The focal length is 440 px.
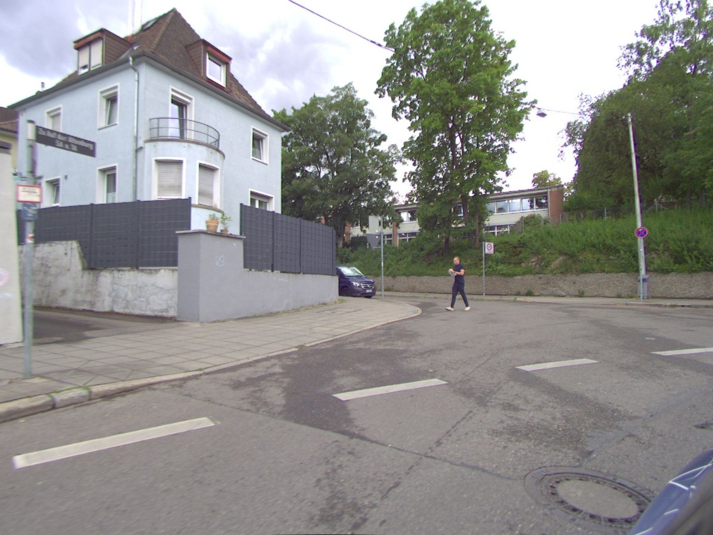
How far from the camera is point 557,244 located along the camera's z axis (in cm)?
2569

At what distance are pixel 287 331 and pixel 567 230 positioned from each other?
21.3 m

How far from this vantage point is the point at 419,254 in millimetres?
34387

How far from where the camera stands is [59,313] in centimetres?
1125

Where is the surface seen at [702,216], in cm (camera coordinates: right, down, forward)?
(1711, -242, 2315)

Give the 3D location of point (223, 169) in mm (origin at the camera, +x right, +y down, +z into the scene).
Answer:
(-5753, -4053, 18604)

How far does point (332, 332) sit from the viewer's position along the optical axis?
32.4 ft

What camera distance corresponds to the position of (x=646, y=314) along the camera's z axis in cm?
1314

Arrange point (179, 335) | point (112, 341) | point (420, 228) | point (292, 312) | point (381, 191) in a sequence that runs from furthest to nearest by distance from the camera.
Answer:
point (381, 191), point (420, 228), point (292, 312), point (179, 335), point (112, 341)

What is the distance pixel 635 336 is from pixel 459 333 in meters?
3.36

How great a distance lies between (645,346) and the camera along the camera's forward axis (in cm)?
828

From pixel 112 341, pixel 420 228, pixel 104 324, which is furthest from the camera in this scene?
pixel 420 228

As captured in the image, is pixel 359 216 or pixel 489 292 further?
pixel 359 216

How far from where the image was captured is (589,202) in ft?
96.2

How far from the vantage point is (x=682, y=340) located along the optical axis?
8802mm

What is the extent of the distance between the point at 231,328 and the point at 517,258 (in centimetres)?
2156

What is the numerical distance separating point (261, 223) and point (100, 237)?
4622mm

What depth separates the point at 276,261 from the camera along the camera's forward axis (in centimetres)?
1406

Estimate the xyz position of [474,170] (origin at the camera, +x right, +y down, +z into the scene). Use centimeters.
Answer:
(868, -689, 3336)

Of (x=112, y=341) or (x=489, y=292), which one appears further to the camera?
(x=489, y=292)

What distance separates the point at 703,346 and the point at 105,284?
13582mm

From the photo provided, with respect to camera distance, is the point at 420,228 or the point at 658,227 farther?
the point at 420,228

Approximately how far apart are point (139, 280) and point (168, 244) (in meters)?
1.26
